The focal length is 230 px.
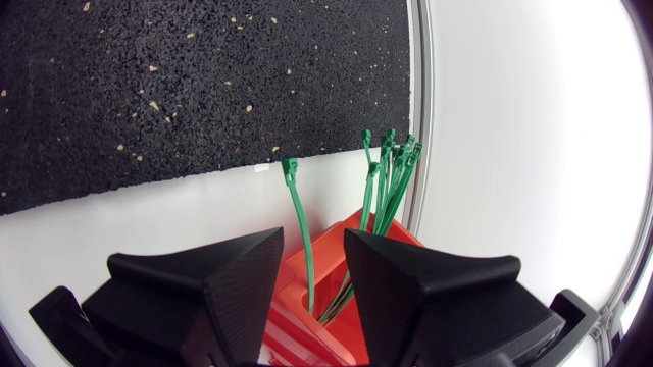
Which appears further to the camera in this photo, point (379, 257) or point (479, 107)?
point (479, 107)

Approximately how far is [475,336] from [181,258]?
0.09 meters

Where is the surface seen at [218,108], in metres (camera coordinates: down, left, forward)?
(-0.039, 0.061, 0.131)

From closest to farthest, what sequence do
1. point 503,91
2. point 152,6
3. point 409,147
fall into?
point 152,6 < point 409,147 < point 503,91

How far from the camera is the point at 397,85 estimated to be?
1.098 ft

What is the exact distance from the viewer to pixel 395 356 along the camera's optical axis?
0.200 feet

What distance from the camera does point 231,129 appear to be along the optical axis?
140 mm

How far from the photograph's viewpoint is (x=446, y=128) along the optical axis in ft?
1.53

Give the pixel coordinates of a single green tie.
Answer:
(303, 226)

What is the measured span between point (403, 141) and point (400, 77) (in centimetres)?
11.0

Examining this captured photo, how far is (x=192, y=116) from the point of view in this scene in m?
0.12

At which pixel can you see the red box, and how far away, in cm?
[327,254], 16.3 cm

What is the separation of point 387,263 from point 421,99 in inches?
18.51

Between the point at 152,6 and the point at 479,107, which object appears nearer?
the point at 152,6

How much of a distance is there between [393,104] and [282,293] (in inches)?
11.84

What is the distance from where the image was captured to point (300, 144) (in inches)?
7.57

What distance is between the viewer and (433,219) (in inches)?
20.24

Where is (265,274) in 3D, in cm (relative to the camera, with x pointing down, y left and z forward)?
(5.2, 2.6, 10.8)

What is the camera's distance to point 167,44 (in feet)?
0.31
